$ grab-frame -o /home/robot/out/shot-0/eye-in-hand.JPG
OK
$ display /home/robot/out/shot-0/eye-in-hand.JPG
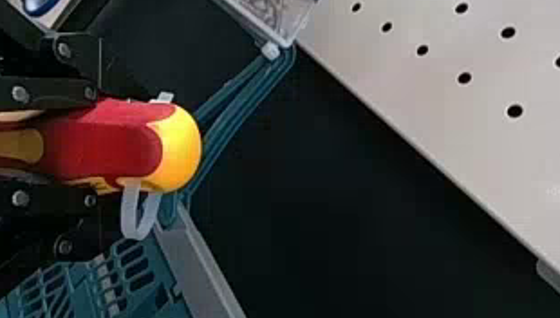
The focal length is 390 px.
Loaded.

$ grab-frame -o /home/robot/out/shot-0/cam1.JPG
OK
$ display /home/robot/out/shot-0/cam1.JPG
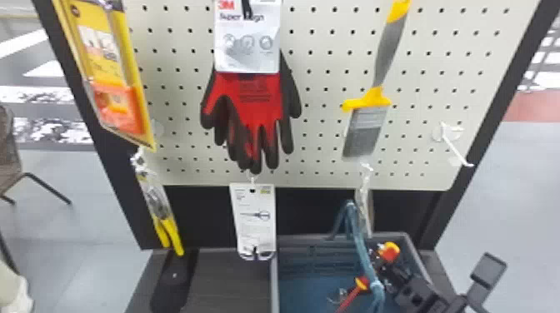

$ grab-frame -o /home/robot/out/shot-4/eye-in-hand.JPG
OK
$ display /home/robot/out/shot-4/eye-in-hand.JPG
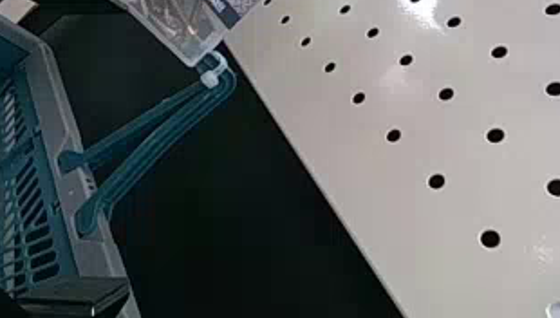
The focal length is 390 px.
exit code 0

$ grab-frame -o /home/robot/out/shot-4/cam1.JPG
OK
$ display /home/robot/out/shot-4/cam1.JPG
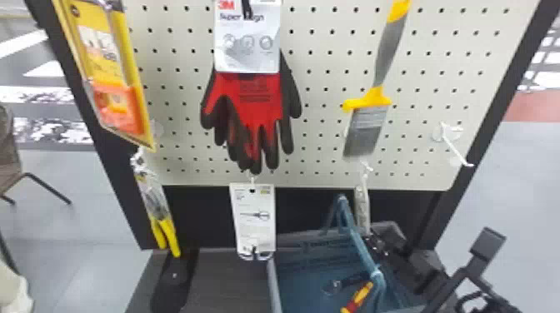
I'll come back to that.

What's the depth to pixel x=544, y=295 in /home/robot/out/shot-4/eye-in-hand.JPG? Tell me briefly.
Roughly 120 millimetres.

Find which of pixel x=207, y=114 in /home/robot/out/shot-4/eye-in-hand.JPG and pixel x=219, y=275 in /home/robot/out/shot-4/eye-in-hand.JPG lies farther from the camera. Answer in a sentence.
Pixel x=207, y=114 in /home/robot/out/shot-4/eye-in-hand.JPG, it's more distant.

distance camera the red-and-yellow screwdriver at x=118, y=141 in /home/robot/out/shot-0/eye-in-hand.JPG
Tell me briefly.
121 millimetres from the camera.

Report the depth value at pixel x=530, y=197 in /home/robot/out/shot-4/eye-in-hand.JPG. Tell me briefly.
Approximately 134 millimetres.

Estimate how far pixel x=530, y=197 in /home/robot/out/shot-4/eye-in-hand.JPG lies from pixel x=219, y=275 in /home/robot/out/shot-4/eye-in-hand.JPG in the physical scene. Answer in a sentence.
That's roughly 157 millimetres.

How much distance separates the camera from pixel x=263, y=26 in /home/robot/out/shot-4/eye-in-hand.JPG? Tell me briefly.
Roughly 265 millimetres.

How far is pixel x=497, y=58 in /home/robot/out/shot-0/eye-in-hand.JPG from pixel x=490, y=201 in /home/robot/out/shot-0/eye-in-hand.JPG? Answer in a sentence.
I'd say 71 millimetres.

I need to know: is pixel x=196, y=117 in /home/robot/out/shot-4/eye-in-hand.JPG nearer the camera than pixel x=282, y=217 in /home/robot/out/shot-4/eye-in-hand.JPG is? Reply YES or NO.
NO

